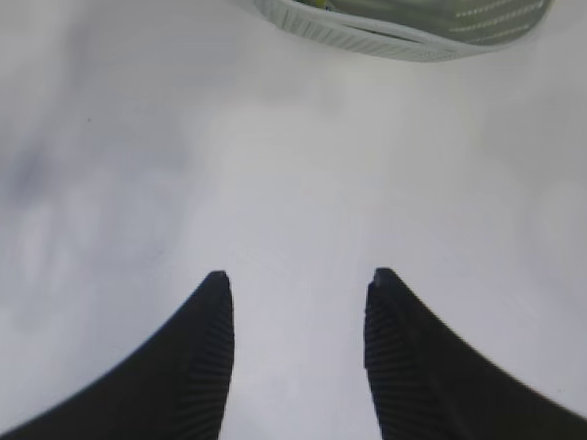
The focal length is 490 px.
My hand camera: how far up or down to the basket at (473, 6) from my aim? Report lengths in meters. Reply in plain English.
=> The up/down move of the end effector in its own frame that lines it up with the basket at (473, 6) is 0.045 m up.
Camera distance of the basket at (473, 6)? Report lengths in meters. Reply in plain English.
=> Seen from the camera, the basket at (473, 6) lies at a depth of 0.307 m.
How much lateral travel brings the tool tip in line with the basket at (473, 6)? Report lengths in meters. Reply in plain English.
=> The lateral offset of the basket at (473, 6) from the gripper fingertips is 0.113 m right.
